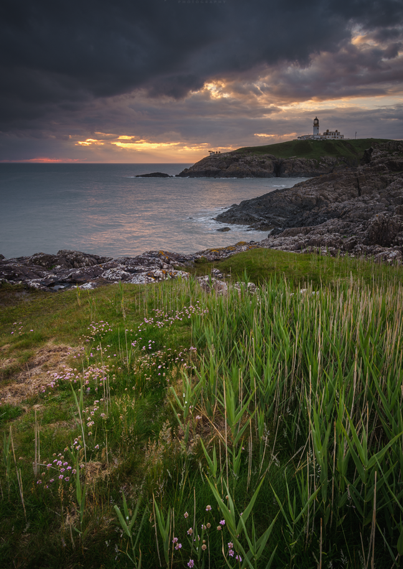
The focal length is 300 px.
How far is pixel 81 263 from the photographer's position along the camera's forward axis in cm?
1986

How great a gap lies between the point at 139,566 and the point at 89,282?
13.4 metres

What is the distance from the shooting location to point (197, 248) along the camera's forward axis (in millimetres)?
30652

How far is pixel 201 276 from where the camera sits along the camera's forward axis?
46.0 ft

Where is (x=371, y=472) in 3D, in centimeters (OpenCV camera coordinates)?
(135, 150, 242)

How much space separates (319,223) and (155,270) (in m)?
26.2

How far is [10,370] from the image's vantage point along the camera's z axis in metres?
5.79

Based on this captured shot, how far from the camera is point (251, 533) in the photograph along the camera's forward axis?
7.92ft

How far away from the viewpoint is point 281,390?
14.0 feet

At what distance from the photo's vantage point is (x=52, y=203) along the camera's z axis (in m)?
63.5

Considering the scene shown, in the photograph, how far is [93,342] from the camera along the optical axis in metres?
6.61

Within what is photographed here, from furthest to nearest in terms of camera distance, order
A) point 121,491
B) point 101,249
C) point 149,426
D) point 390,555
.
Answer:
point 101,249 > point 149,426 > point 121,491 > point 390,555

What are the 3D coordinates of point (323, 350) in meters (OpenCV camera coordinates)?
(1.73, 0.93, 4.30)

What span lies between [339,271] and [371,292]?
13.1 feet

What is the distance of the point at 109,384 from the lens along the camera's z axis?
4.98 m

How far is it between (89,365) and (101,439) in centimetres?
215

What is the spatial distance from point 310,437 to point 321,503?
32.5 inches

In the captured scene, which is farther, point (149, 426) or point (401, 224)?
point (401, 224)

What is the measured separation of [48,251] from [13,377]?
90.6 ft

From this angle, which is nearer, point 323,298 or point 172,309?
point 323,298

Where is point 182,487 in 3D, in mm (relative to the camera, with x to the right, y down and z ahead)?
(-165, 1791, 2689)

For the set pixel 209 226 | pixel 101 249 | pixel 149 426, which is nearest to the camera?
pixel 149 426

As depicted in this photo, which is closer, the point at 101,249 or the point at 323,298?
the point at 323,298
